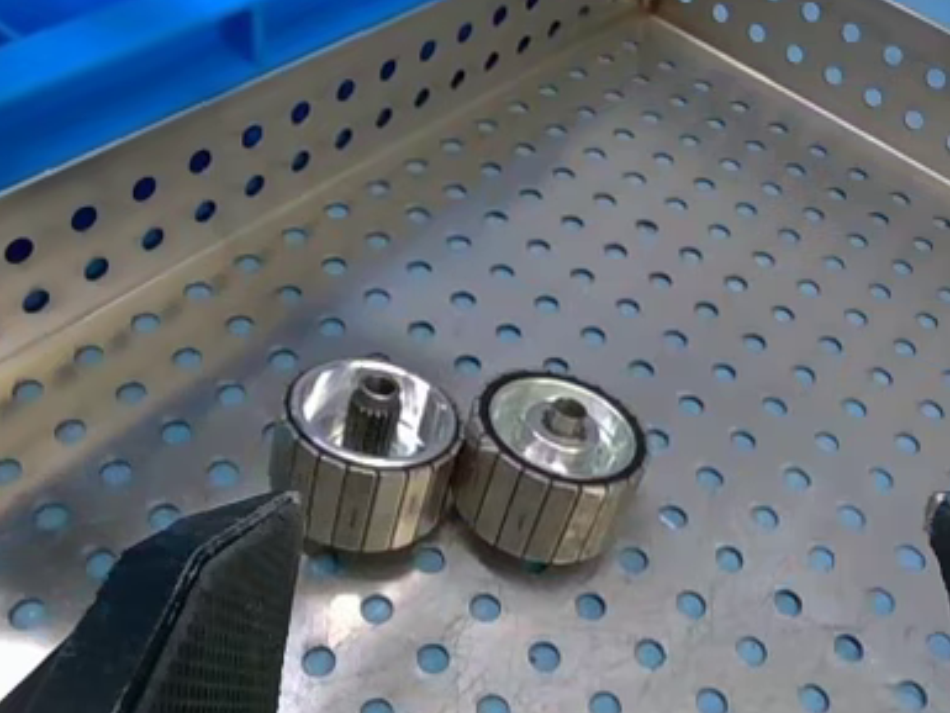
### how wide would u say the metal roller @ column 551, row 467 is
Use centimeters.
It's about 3.3 cm across.

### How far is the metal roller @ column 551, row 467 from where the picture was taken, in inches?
Somewhere near 7.2 in.

